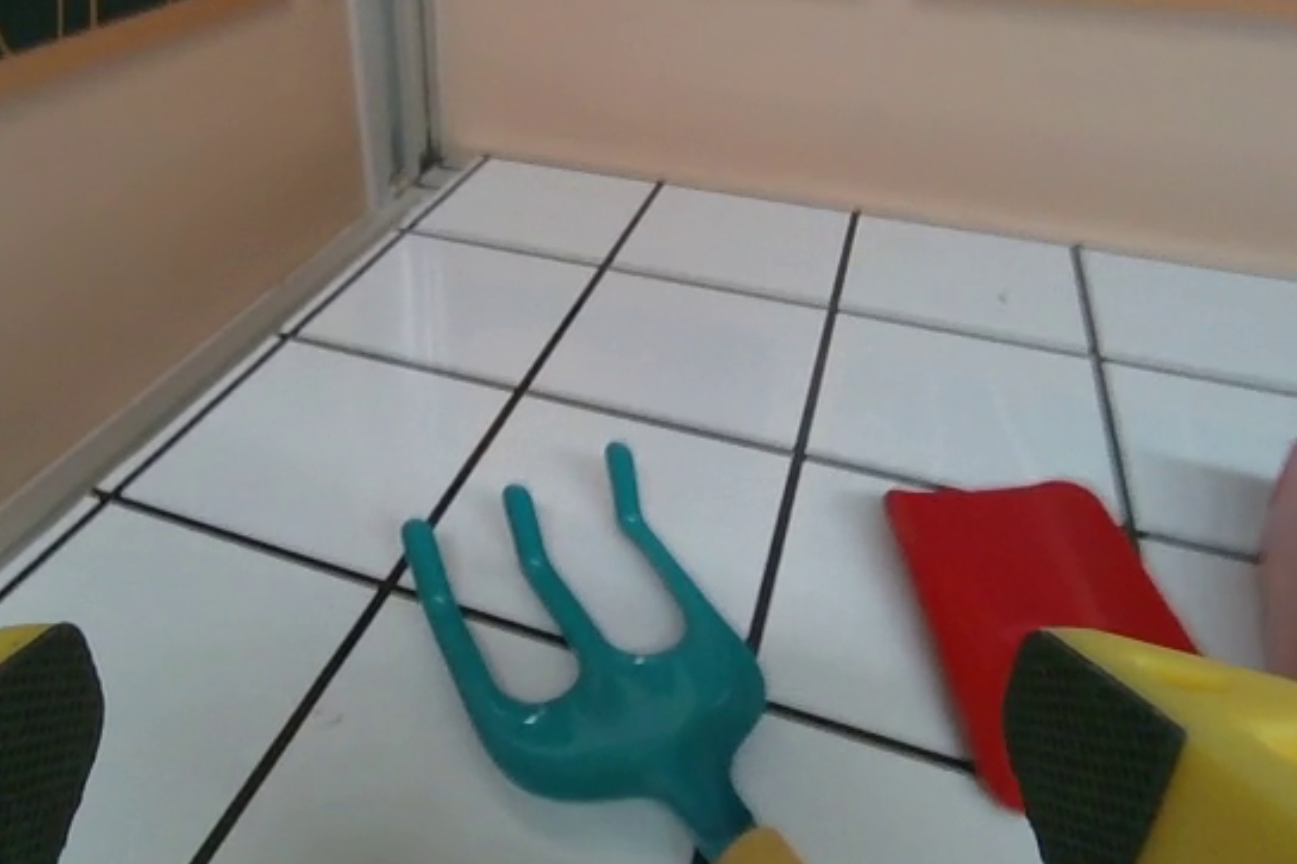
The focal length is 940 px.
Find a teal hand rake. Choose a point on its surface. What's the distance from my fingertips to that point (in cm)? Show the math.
Where the fingertips would meet: pixel (552, 671), depth ≈ 9.4 cm
Teal hand rake: pixel (650, 727), depth ≈ 21.8 cm
Ahead = object depth − fingertip depth = 21.8 − 9.4 = 12.4 cm
Right of the fingertips ≈ 2.5 cm
Down from the fingertips ≈ 5.8 cm
Straight-line distance = √(ahead² + right² + down²) = √(12.4² + 2.5² + 5.8²) = 13.9 cm
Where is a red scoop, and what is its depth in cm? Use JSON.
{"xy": [1005, 562], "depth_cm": 25.1}
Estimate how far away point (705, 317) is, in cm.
38.6
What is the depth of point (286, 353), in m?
0.364
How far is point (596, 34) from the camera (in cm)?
51.3
